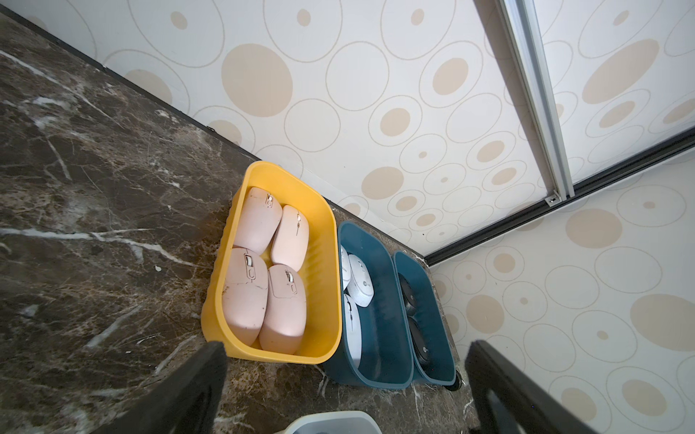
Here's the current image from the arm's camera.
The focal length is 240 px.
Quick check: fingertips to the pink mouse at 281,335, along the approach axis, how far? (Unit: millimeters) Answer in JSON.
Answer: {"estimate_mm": 134}
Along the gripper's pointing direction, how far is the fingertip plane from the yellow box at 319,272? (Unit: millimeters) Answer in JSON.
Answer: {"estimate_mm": 238}
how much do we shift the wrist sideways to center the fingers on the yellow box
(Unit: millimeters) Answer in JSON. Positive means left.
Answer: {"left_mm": 38}
